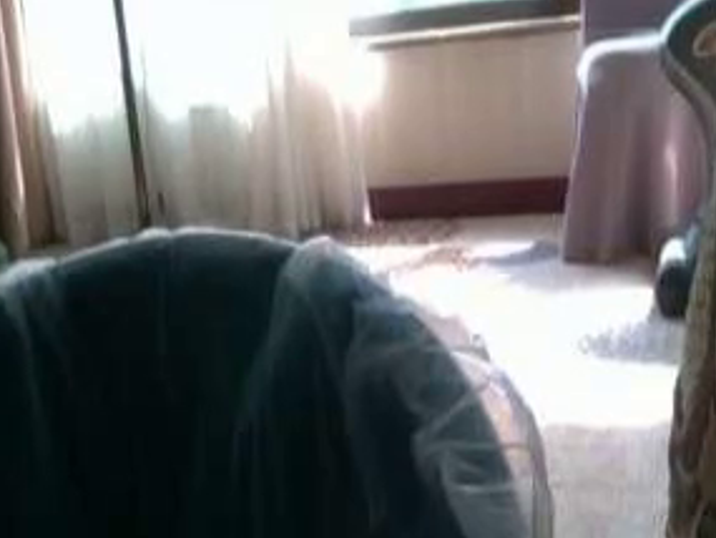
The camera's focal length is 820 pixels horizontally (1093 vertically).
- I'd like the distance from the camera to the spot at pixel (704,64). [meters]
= 1.729
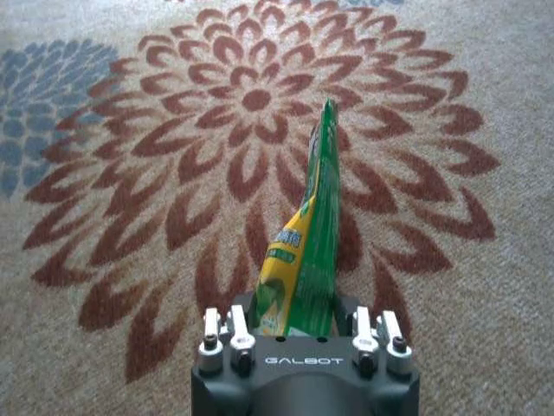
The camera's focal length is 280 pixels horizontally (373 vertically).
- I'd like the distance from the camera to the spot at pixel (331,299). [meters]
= 0.193
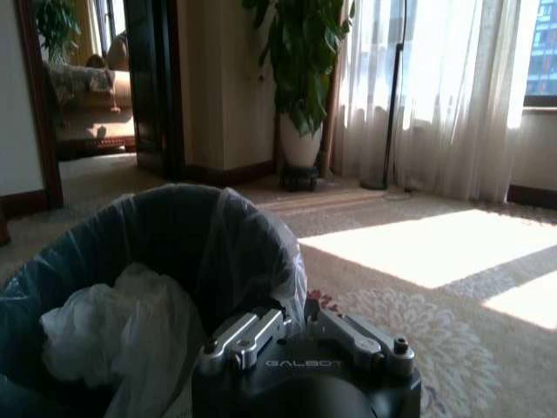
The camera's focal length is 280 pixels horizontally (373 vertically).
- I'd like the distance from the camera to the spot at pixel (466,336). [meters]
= 0.788
